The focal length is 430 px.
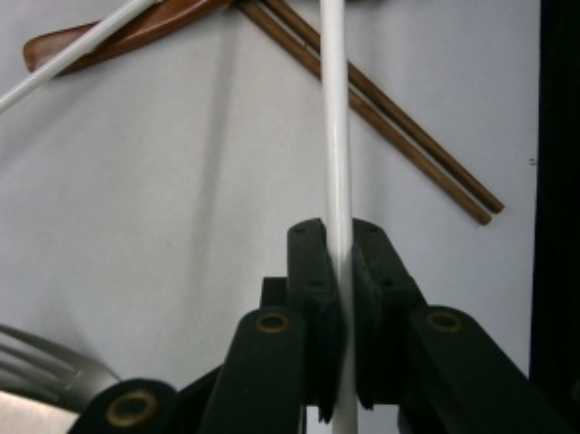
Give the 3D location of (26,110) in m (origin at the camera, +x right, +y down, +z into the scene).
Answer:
(-0.109, -0.044, 0.178)

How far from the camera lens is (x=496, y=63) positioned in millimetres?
179

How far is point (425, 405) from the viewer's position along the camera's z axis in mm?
65

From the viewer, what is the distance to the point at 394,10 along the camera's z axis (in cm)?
18.4

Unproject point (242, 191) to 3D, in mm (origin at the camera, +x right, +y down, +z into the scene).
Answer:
(-19, -10, 172)

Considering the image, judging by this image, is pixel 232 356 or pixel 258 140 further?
pixel 258 140

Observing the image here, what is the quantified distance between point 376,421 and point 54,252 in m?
0.140

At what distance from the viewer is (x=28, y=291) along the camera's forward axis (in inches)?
6.53

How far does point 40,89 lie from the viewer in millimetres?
180

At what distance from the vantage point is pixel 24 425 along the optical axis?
0.473 feet

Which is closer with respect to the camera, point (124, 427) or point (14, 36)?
point (124, 427)

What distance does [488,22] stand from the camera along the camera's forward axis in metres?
0.183

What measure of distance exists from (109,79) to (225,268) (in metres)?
0.094

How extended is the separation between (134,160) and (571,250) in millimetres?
199

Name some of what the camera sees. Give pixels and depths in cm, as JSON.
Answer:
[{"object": "fork", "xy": [36, 362], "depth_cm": 15.9}, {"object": "white chopstick", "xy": [333, 107], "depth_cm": 9.5}]

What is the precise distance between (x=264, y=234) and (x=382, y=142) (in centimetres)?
6.1

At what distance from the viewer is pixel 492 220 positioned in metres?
0.168

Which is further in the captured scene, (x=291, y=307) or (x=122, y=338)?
(x=122, y=338)
